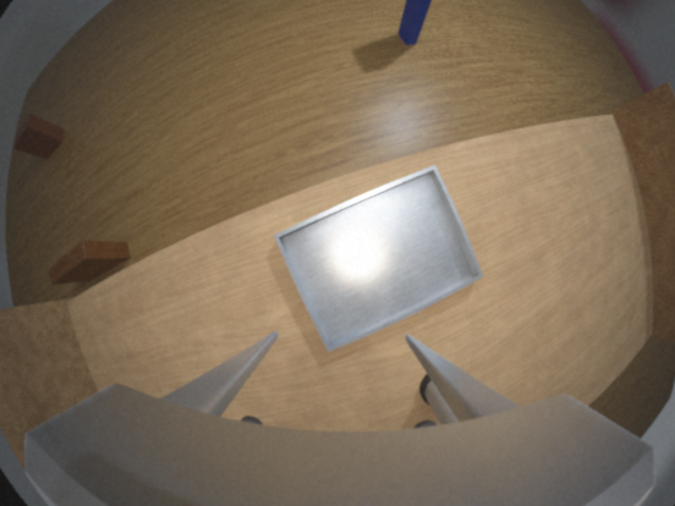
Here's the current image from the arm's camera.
Report the depth value at the spot at pixel (137, 312). No need to be exact. 19 inches
How far are the tray @ (379, 257) and the spot at pixel (220, 249) from each other? No need to be exact. 12 inches
What's the camera's distance to the spot at pixel (220, 249)? No need to be exact. 19 inches
How much extra distance from the camera does the spot at pixel (416, 115) have compared with the tray @ (379, 257)? No need to be exact. 31 inches
From the camera's point of view, which is nearer: the spot at pixel (269, 196) or the spot at pixel (394, 240)? the spot at pixel (394, 240)
